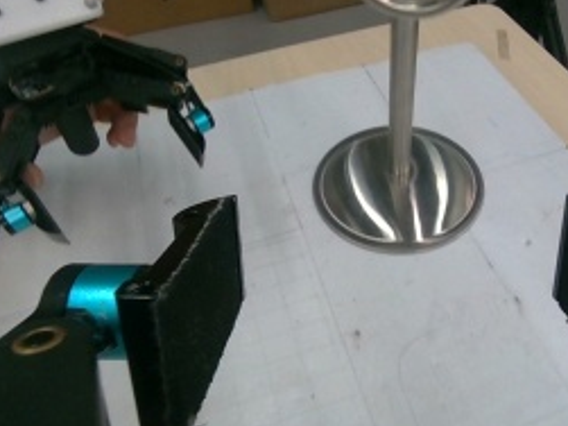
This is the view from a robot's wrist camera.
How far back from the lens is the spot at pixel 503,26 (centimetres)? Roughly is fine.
59 cm

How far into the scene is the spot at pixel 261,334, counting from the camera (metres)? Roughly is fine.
0.35 m

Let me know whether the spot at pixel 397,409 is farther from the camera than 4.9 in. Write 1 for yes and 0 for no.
1

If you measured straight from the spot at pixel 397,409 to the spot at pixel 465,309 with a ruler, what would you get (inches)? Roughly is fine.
3 in

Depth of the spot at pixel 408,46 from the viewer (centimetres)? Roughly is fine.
31 cm

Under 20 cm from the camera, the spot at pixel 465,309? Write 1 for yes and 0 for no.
0

